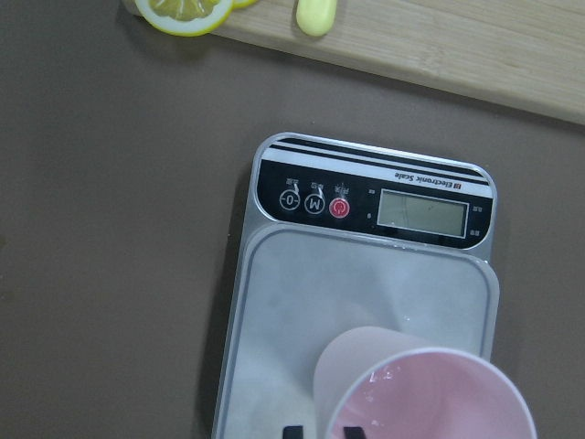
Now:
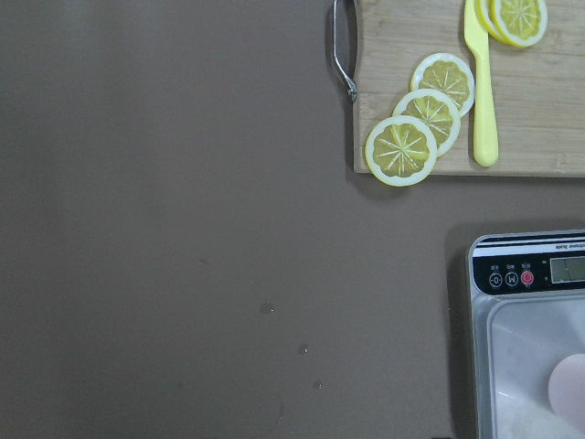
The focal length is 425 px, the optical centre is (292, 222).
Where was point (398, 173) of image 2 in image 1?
[174, 14]
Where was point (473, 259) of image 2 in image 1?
[262, 162]
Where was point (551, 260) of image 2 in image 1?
[383, 191]
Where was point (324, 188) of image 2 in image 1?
[80, 27]
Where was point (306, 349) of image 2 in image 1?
[3, 243]
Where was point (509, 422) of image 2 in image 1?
[249, 405]
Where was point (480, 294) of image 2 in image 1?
[259, 213]
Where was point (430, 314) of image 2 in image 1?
[199, 236]
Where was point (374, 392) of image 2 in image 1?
[89, 326]
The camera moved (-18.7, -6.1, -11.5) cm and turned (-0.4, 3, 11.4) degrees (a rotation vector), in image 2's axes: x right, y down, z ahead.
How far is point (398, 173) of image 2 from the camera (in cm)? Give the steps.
Match in image 1: (174, 14)
Lens distortion: small
Without the rotation = (174, 14) rotated by (0.4, -3, -11.4) degrees = (109, 37)
Parallax in x = 109 − 398 = -289 px
Pixels from centre = 109 − 292 = -183 px
Depth = (focal length × move right − pixels from centre × move ahead) ÷ parallax = (425 × (-18.7) − (-183) × (-11.5)) ÷ (-289) = (-7947.5 − 2104.5) ÷ (-289) = -10052 ÷ (-289) = 34.8 cm
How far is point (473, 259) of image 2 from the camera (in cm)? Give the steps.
Match in image 1: (262, 162)
Lens distortion: small
Without the rotation = (262, 162) rotated by (0.4, -3, -11.4) degrees = (228, 168)
Parallax in x = 228 − 473 = -245 px
Pixels from centre = 228 − 292 = -64 px
Depth = (focal length × move right − pixels from centre × move ahead) ÷ parallax = (425 × (-18.7) − (-64) × (-11.5)) ÷ (-245) = (-7947.5 − 736) ÷ (-245) = -8683.5 ÷ (-245) = 35.4 cm
